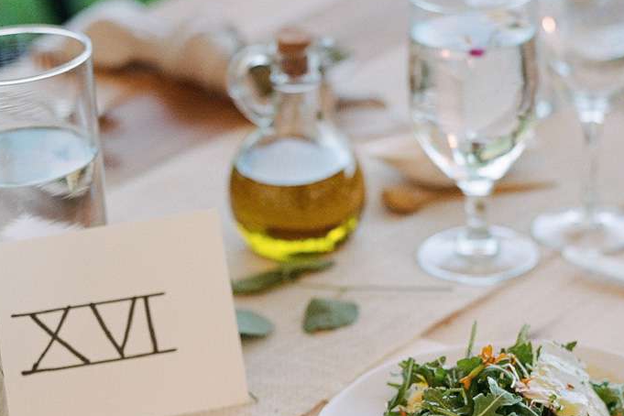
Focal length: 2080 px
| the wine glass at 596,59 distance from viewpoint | 1237 mm |
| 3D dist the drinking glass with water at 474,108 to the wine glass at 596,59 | 101 mm |
